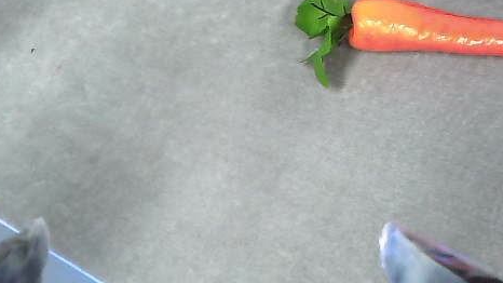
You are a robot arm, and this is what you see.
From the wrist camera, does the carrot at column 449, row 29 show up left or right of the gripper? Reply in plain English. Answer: To bring the tool in line with the carrot at column 449, row 29, nudge it right.
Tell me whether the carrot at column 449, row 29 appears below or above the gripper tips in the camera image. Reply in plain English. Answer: In the camera image, the carrot at column 449, row 29 is above the gripper tips.
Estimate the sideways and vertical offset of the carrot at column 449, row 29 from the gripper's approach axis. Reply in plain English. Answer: The sideways and vertical offset from the gripper's axis to the carrot at column 449, row 29 is 16 cm right and 2 cm up.
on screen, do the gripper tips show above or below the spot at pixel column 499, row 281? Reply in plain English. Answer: The gripper tips appear above the spot at pixel column 499, row 281 in the image.
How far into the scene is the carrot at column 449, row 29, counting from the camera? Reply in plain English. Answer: The carrot at column 449, row 29 appears at a camera distance of 35 cm.
